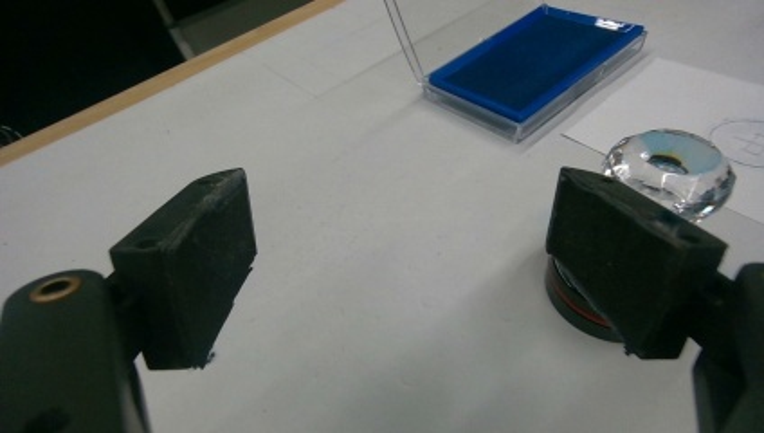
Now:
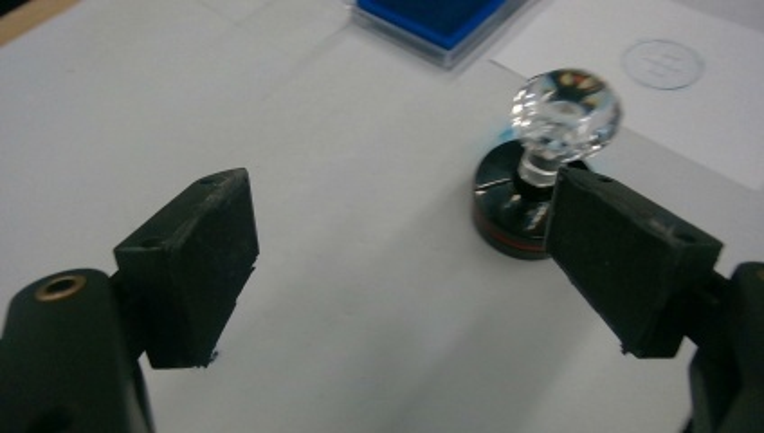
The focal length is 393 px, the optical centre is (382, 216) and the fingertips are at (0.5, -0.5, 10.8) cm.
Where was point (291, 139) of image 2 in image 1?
[356, 200]
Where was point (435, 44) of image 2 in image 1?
[506, 117]
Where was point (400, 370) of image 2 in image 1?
out of view
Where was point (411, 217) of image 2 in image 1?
[478, 284]
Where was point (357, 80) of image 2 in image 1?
[426, 148]
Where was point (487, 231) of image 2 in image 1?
[563, 304]
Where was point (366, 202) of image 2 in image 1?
[430, 266]
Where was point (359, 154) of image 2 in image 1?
[425, 217]
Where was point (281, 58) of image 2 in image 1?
[354, 127]
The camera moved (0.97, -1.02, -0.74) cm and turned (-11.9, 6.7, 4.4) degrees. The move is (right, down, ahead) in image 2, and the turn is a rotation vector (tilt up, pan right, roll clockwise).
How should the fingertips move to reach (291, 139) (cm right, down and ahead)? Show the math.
Match in image 1: (356, 200)
Lens distortion: small
Corrected for the turn = (356, 200) rotated by (11.9, -6.7, -4.4) degrees = (303, 119)
Parallax in y = 119 − 139 = -20 px
Pixels from centre = 119 − 216 = -97 px
Depth = (focal length × move down − pixels from centre × move ahead) ÷ parallax = (393 × (-1.02) − (-97) × (-0.74)) ÷ (-20) = (-400.86 − 71.78) ÷ (-20) = -472.64 ÷ (-20) = 23.6 cm
Right of the camera = (x − centre x) × depth ÷ focal length = (291 − 382) × 23.6 ÷ 393 = -5.5 cm
Down from the camera = (y − centre y) × depth ÷ focal length = (139 − 216) × 23.6 ÷ 393 = -4.6 cm
Offset = (right, down, depth) − fingertips = (-5.5, -4.6, 23.6) − (0.5, -0.5, 10.8) = (-6.0, -4.1, 12.8) cm
Between the fingers? no
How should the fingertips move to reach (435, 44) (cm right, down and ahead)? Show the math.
Match in image 1: (506, 117)
Lens distortion: small
Corrected for the turn = (506, 117) rotated by (11.9, -6.7, -4.4) degrees = (453, 20)
Parallax in y = 20 − 44 = -24 px
Pixels from centre = 20 − 216 = -196 px
Depth = (focal length × move down − pixels from centre × move ahead) ÷ parallax = (393 × (-1.02) − (-196) × (-0.74)) ÷ (-24) = (-400.86 − 145.04) ÷ (-24) = -545.9 ÷ (-24) = 22.7 cm
Right of the camera = (x − centre x) × depth ÷ focal length = (435 − 382) × 22.7 ÷ 393 = 3.1 cm
Down from the camera = (y − centre y) × depth ÷ focal length = (44 − 216) × 22.7 ÷ 393 = -9.9 cm
Offset = (right, down, depth) − fingertips = (3.1, -9.9, 22.7) − (0.5, -0.5, 10.8) = (2.6, -9.4, 11.9) cm
Between the fingers? no
